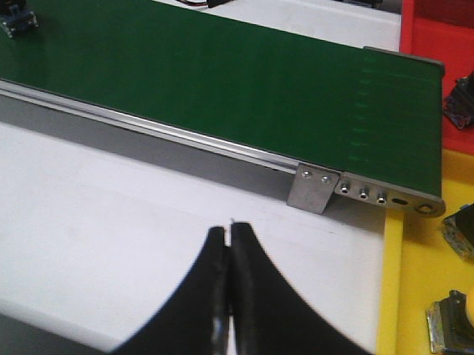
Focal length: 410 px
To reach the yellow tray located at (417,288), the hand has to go right.
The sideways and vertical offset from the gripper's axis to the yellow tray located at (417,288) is 6.0 inches to the right and 6.3 inches down.
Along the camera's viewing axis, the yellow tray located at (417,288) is 13.4 inches out.
